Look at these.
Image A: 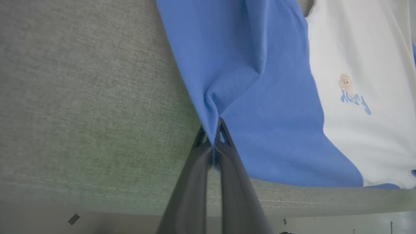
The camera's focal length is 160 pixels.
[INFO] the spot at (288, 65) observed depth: 127mm
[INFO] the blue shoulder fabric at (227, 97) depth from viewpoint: 104mm
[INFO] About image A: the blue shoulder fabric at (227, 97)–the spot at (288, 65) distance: 63mm
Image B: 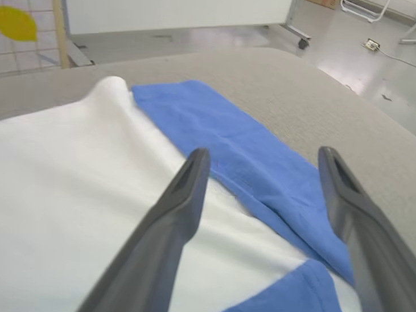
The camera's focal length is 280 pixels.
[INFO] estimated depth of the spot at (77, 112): 269mm
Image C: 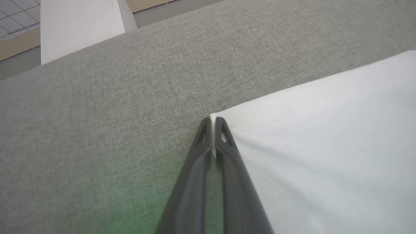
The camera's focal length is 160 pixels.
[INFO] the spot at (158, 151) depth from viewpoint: 86mm
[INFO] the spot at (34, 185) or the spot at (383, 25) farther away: The spot at (383, 25)
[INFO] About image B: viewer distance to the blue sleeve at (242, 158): 253mm
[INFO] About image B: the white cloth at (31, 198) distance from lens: 202mm
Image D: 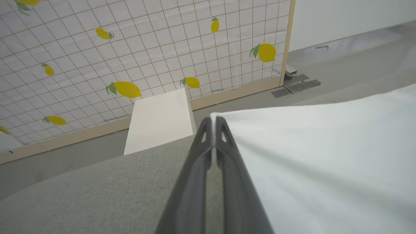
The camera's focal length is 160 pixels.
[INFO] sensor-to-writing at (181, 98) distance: 628mm
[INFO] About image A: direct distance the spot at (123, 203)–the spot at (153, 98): 68mm
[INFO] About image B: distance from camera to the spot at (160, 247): 74mm
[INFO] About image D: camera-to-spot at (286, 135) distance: 184mm
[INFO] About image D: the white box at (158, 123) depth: 548mm
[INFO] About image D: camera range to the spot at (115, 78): 582mm
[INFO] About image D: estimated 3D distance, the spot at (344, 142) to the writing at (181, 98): 531mm
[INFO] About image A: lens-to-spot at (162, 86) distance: 98mm
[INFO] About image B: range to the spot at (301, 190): 246mm
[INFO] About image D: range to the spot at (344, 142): 175mm
